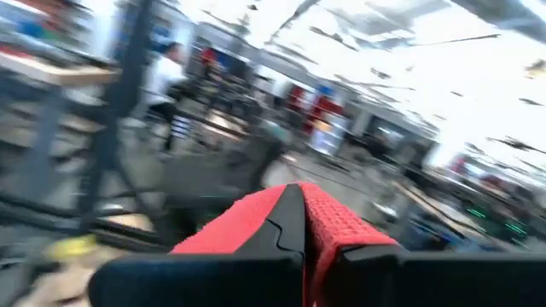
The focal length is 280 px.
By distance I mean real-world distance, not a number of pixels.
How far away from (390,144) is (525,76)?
5.922 ft

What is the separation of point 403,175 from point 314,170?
134.6cm

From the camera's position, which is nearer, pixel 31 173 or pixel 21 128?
pixel 31 173

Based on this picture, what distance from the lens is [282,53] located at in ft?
13.407

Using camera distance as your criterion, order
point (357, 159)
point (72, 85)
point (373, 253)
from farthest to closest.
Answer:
point (357, 159)
point (72, 85)
point (373, 253)

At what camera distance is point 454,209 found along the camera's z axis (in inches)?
134.46

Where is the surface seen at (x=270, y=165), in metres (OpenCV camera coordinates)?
(-0.005, 0.028, 0.575)

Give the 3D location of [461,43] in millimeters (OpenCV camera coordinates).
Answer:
(2515, -1441, 3638)

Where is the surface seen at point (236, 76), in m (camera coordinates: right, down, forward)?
(-0.462, -0.988, 3.597)

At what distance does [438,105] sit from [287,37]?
237.6cm

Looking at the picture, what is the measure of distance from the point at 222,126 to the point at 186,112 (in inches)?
11.73

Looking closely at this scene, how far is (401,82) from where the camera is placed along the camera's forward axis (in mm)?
4066

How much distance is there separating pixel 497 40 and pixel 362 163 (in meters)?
2.344

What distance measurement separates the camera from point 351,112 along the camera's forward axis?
430.5cm

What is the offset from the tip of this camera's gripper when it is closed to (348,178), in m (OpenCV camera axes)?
(1.226, 0.411, 4.371)

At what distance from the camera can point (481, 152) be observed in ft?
12.067

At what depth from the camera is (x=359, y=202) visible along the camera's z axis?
13.720 feet

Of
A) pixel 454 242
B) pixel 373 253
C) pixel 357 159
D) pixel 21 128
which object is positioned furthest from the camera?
pixel 357 159

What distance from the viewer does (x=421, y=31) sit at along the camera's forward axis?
3.628 metres

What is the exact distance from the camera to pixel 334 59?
414.7cm

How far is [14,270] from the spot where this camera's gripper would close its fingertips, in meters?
0.693

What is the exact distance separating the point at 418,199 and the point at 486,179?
1.071 metres

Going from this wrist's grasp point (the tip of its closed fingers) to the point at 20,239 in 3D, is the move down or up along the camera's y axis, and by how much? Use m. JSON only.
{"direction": "down", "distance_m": 0.172}

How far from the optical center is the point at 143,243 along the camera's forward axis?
0.709 metres

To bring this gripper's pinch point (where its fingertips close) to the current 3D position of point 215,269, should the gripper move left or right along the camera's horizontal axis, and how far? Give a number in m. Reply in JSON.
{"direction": "left", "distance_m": 0.018}

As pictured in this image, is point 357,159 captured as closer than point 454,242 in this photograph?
No

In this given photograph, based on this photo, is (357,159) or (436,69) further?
(357,159)
